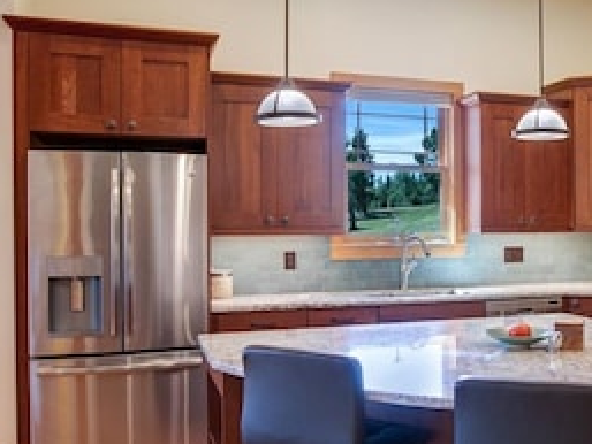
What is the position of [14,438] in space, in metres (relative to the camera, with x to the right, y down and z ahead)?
(-1.42, 1.13, 4.12)

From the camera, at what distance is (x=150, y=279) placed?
4.09m

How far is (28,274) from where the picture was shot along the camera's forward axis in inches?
159

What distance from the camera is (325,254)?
4958mm

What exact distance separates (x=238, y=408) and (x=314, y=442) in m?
0.69

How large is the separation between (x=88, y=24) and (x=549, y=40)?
3374 millimetres

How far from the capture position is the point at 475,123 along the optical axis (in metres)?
5.00

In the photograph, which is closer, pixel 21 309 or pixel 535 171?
pixel 21 309

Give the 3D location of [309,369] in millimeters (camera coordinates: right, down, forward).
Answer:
(49, 414, 2052)

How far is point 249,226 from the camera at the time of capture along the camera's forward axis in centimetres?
454

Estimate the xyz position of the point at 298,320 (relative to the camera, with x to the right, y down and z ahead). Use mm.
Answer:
(36, 583, 4316)

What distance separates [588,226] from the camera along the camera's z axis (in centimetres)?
487

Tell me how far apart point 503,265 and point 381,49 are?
72.5 inches

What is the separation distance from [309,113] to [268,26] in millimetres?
2135

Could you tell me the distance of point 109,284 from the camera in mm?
4049

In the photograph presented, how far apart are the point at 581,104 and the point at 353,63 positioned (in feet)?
5.45

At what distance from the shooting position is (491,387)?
171 centimetres

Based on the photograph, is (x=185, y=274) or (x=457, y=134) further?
(x=457, y=134)

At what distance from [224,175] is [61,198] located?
0.92 metres

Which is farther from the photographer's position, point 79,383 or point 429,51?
point 429,51

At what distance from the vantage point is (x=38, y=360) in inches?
160
